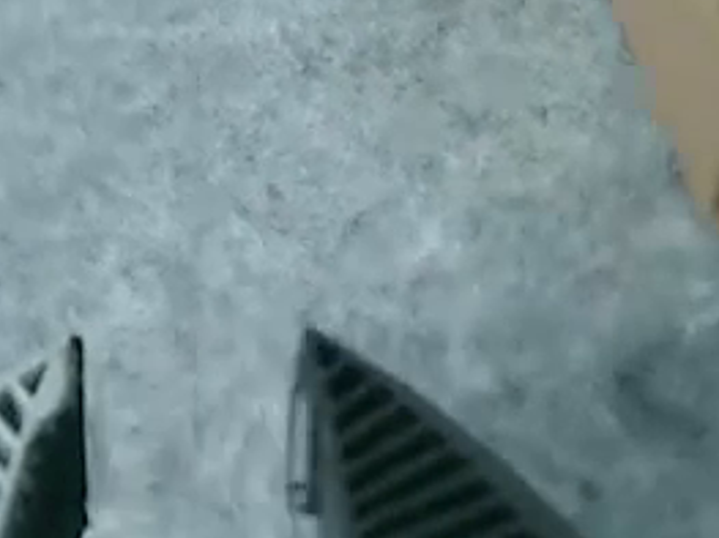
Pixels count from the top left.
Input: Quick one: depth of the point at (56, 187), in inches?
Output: That's 9.1 inches.
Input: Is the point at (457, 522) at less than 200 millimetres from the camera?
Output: Yes
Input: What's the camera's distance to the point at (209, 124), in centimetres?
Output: 23.3 centimetres from the camera.
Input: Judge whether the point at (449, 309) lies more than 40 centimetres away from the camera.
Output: No
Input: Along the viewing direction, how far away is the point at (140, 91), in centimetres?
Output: 23.8 centimetres.
